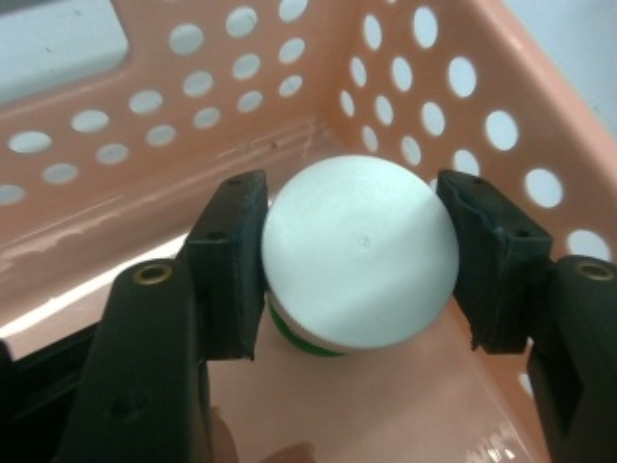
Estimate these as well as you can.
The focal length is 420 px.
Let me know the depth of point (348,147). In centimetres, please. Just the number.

15.2

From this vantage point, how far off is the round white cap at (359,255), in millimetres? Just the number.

89

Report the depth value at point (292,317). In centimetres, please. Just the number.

8.8

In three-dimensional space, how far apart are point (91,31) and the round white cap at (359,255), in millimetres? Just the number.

150

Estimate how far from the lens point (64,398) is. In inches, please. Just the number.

2.7

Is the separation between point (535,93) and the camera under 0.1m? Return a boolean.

true

